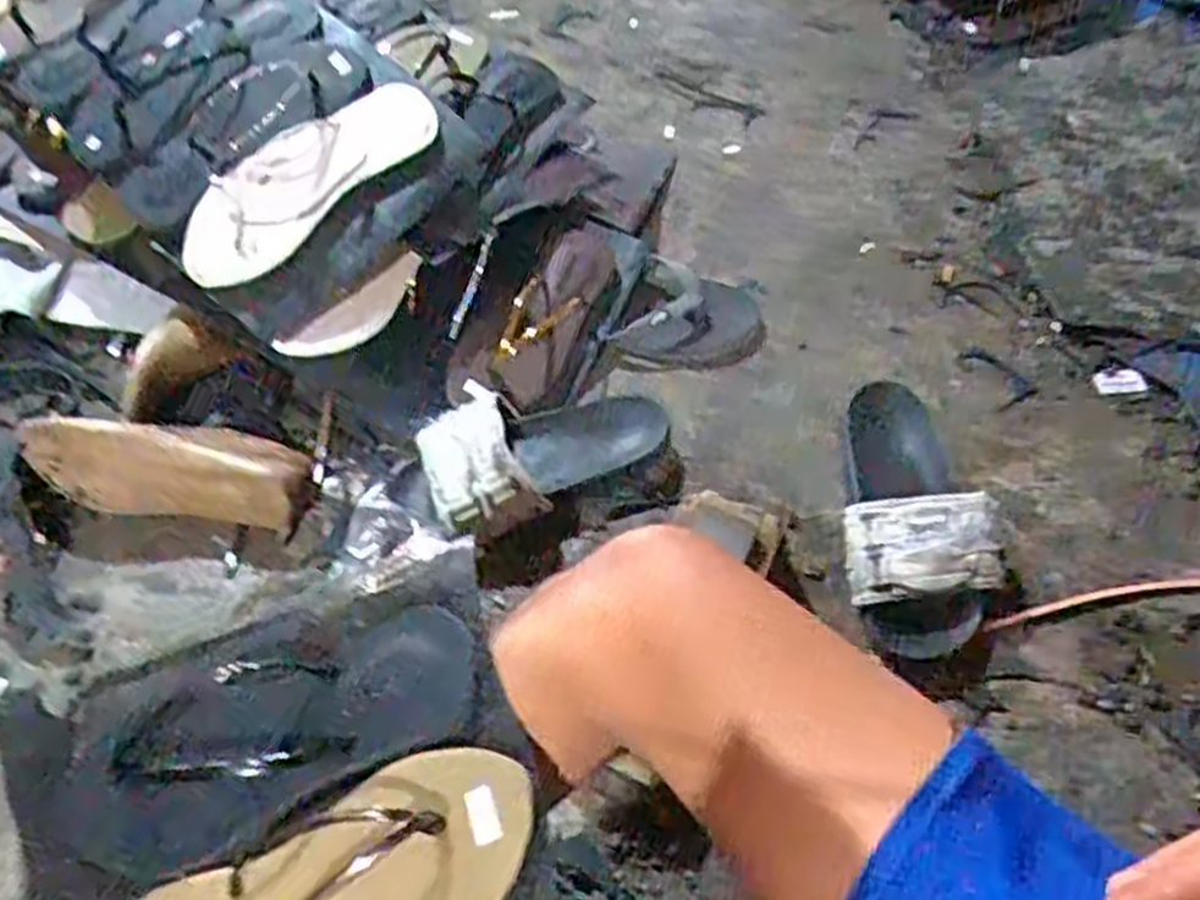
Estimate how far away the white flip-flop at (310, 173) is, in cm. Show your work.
Endpoints: (182, 266), (431, 101)
True span ≈ 26.0 cm
Span in pixels = √((431 - 182)² + (266 - 101)²) = 299 px
Focal length ≈ 930 px
Depth = focal length · true span / span in pixels = 930 · 26.0 / 299 = 80.9 cm
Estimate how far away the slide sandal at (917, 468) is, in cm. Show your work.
Endpoints: (874, 381), (945, 652)
True span ≈ 23.0 cm
Span in pixels = √((945 - 874)² + (652 - 381)²) = 280 px
Depth = focal length · true span / span in pixels = 930 · 23.0 / 280 = 76.4 cm
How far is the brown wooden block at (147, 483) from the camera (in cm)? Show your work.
Endpoints: (20, 452), (313, 487)
True span ≈ 24.2 cm
Span in pixels = √((313 - 20)² + (487 - 452)²) = 295 px
Depth = focal length · true span / span in pixels = 930 · 24.2 / 295 = 76.3 cm
